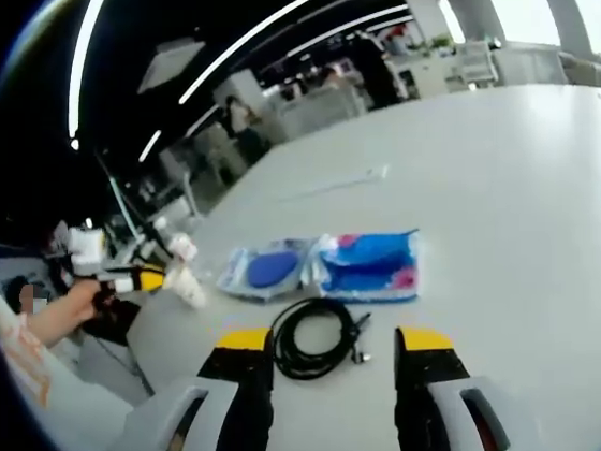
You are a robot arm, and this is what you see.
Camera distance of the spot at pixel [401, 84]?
231.5 centimeters
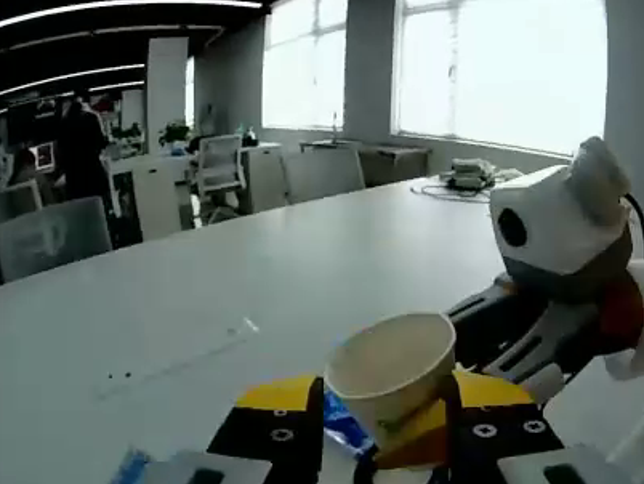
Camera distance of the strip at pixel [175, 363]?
47.2 centimeters
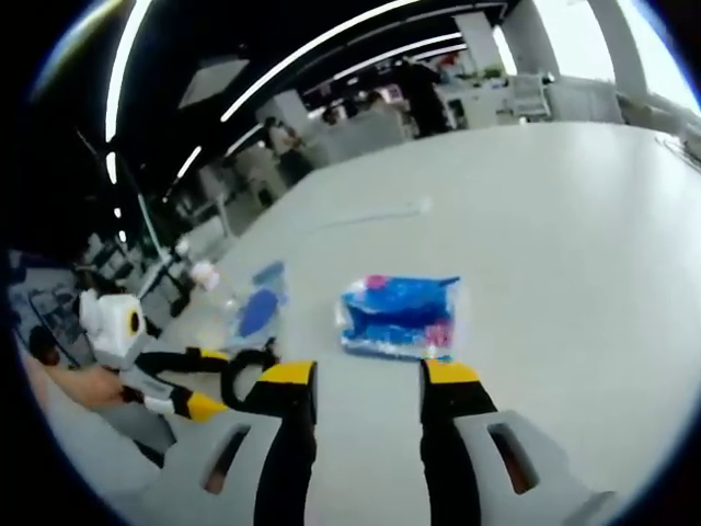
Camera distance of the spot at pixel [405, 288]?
28.2 centimeters
